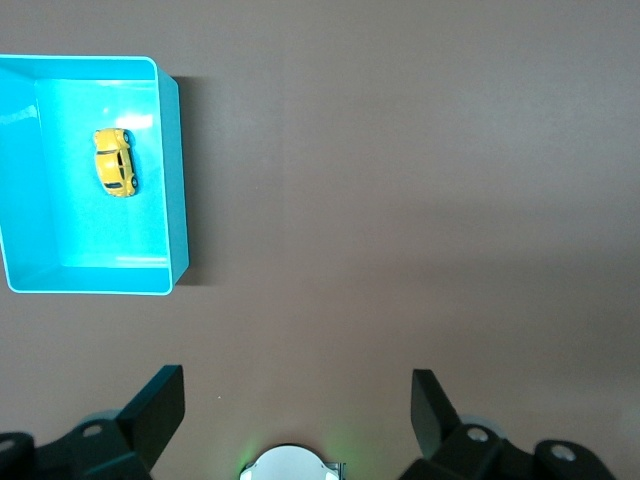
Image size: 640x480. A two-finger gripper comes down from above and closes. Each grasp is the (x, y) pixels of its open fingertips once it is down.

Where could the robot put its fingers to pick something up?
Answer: [[96, 176], [146, 169]]

